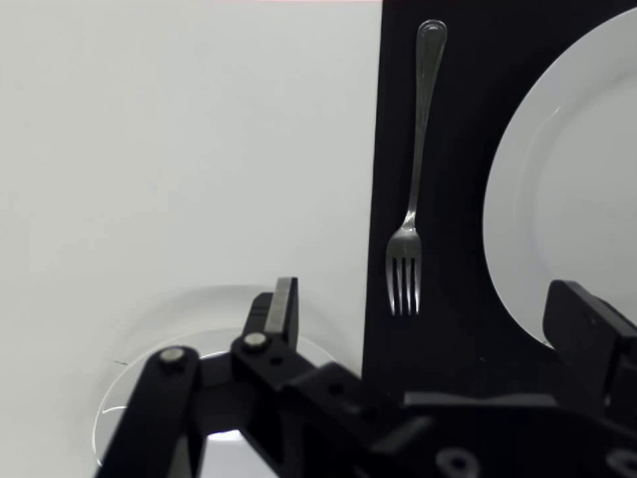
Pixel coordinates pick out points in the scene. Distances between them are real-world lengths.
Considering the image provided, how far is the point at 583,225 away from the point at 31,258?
1.179ft

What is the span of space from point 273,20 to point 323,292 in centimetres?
17.1

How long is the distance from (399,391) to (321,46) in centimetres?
25.1

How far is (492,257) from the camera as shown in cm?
29.2

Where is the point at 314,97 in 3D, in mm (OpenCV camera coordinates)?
(-2, -84, 270)

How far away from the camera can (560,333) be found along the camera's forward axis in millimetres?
147

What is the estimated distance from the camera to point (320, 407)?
0.085m

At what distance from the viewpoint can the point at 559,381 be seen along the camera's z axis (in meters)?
0.364

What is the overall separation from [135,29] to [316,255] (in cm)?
16.7

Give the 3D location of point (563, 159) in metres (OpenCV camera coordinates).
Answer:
(0.159, -0.052, 0.291)

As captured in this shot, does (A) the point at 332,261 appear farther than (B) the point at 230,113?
Yes

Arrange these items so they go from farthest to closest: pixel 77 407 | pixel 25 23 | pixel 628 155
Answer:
pixel 77 407, pixel 628 155, pixel 25 23

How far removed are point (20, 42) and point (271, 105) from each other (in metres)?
0.134

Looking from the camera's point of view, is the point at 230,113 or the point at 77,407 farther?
the point at 77,407

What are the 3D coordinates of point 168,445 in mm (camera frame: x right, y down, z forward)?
(-26, 36, 80)

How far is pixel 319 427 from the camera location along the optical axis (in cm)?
8.6

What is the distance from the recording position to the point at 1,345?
296mm

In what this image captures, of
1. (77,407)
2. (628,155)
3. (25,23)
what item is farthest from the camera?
(77,407)

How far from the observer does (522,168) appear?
0.279 meters

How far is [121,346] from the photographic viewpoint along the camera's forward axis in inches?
12.07

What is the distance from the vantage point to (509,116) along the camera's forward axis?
286 millimetres

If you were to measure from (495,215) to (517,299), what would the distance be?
0.213ft

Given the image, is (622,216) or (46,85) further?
(622,216)
